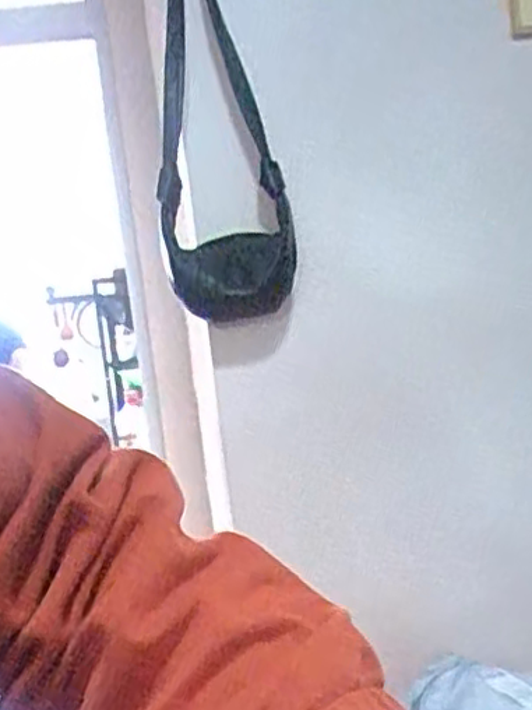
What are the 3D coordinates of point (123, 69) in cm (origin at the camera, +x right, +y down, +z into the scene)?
(-39.9, -79.3, 233.3)

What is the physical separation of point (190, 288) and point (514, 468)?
2.186 feet

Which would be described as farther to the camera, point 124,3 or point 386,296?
point 124,3

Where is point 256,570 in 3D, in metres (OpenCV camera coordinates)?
(-0.004, 0.086, 0.319)

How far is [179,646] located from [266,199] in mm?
1064

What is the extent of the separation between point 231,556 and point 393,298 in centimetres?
95.9

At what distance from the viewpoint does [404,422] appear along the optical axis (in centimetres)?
144.3

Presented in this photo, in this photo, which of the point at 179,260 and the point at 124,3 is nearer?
the point at 179,260

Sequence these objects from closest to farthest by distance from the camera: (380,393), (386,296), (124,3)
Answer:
(386,296)
(380,393)
(124,3)

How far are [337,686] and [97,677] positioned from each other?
8.7 cm

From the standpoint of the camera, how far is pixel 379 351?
53.16 inches

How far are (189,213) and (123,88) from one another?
122.1 cm

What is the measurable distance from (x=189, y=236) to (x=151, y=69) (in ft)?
3.491

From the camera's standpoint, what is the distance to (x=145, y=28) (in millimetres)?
2170

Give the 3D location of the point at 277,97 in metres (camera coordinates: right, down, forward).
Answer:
(0.015, -0.371, 1.219)

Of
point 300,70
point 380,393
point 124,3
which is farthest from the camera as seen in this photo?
point 124,3

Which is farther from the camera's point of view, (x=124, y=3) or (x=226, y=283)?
(x=124, y=3)

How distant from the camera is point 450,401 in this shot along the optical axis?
55.08 inches

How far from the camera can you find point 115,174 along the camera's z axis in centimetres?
256.2

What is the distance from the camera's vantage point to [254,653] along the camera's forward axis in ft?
0.914

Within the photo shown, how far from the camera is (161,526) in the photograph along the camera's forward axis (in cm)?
31.0

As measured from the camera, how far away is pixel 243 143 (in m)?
1.295

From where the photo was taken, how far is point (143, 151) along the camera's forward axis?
7.647ft
